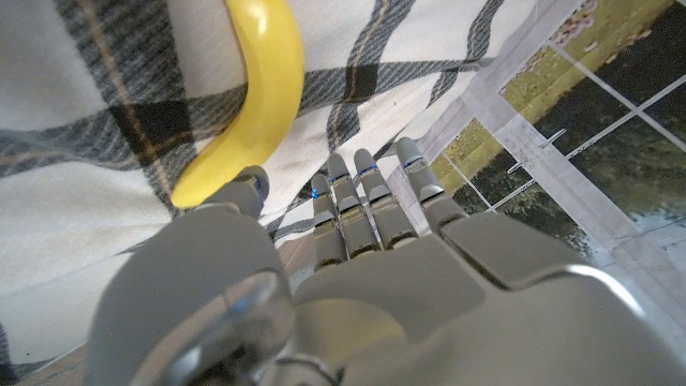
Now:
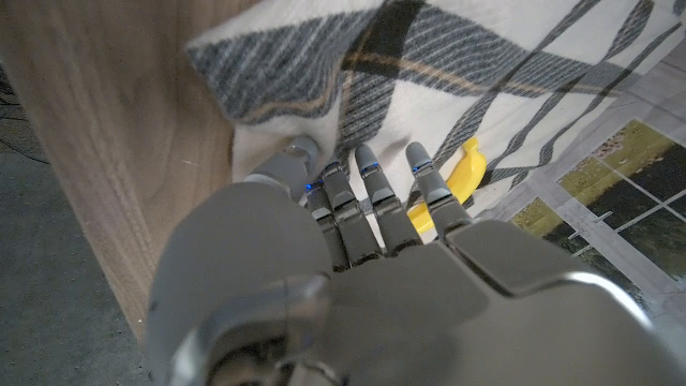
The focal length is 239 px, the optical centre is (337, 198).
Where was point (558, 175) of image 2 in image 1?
[502, 82]
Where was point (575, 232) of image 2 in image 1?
[516, 163]
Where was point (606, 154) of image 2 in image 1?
[567, 39]
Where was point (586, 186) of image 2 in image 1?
[536, 93]
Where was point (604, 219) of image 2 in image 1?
[553, 141]
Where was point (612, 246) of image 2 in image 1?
[560, 178]
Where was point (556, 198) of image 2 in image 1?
[497, 117]
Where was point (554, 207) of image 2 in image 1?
[493, 130]
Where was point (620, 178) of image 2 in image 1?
[582, 76]
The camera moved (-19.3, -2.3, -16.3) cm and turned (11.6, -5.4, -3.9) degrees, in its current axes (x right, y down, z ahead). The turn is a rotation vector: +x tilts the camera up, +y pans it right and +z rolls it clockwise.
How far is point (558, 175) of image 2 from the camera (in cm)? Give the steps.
Same point in image 1: (502, 82)
Lens distortion: small, but non-square pixels can throw off triangulation
Estimated depth ≈ 52.0 cm
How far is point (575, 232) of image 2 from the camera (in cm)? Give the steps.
Same point in image 1: (516, 163)
Lens distortion: small
With the camera's turn undone = (516, 163) rotated by (-11.6, 5.4, 3.9) degrees = (554, 225)
Parallax in x = 554 - 575 = -21 px
Pixels from centre = 554 - 337 = 217 px
Depth = (focal length * move right - pixels from centre * move ahead) / parallax = (239 * (-19.3) - 217 * (-16.3)) / (-21) = (-4612.7 - (-3537.1)) / (-21) = -1075.6 / (-21) = 51.2 cm
